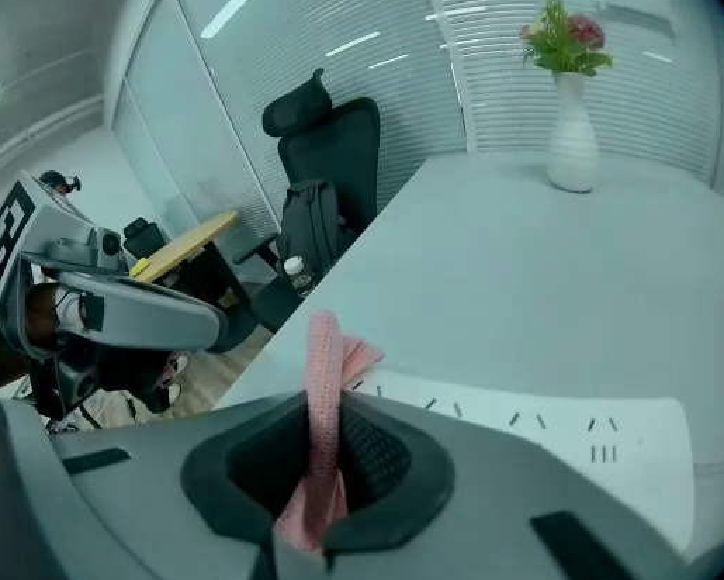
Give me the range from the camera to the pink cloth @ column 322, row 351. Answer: Roughly 93 mm from the viewpoint.
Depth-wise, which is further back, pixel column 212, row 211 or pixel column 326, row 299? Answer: Looks like pixel column 212, row 211.
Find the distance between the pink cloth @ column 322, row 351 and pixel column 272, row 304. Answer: 801 mm
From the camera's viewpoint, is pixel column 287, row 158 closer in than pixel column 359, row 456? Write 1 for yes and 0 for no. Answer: 0
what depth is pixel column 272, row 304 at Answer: Pixel column 272, row 304 sits about 813 mm away.
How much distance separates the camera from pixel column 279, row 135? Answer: 715 mm.
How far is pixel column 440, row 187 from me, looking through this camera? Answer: 431 mm.
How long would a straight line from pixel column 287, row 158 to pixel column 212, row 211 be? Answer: They're about 1153 mm apart.
